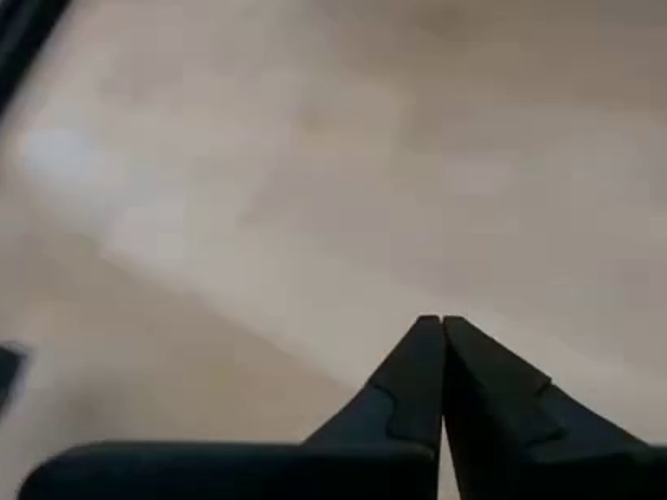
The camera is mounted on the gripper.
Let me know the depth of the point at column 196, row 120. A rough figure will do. 33 centimeters
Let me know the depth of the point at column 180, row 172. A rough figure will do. 32 centimeters
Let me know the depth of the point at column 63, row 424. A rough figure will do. 31 centimeters
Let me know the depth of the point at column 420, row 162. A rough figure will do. 23 centimeters
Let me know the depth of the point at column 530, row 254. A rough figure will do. 19 centimeters
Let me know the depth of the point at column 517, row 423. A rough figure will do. 6 centimeters
